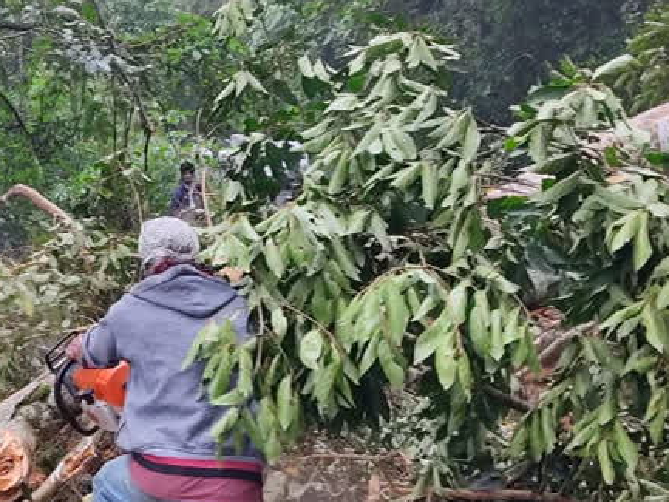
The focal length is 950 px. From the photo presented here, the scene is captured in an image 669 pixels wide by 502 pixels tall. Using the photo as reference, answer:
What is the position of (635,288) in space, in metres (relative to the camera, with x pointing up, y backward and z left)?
(-0.10, -2.46, -0.79)

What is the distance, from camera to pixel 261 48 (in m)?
3.53

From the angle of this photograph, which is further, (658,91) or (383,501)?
(658,91)

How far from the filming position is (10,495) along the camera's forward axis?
3.68 m

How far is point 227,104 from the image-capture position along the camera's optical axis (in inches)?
129

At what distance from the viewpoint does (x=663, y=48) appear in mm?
4759

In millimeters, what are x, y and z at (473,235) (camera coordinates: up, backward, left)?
(40, -2441, -360)

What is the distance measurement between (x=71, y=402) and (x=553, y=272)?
1.66 m

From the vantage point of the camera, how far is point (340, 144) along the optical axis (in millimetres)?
2680

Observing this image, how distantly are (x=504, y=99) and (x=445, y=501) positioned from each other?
1074 cm

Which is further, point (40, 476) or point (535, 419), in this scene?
point (40, 476)

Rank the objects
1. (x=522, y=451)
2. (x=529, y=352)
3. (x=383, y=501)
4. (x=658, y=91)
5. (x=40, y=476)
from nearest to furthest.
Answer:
(x=529, y=352), (x=522, y=451), (x=383, y=501), (x=40, y=476), (x=658, y=91)

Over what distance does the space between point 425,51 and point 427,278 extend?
86 cm

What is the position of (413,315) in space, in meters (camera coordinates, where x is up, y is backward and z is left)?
(-0.16, -2.35, -0.20)

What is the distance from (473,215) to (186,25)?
4170mm

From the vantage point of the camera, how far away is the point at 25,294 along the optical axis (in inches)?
168

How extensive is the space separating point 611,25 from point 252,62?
10.5 metres

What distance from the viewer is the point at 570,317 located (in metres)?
2.58

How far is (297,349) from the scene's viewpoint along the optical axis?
8.03ft

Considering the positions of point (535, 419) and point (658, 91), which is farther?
point (658, 91)

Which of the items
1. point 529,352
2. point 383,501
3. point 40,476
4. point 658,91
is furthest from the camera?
point 658,91

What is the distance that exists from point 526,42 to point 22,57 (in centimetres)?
737

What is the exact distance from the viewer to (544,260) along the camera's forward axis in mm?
2642
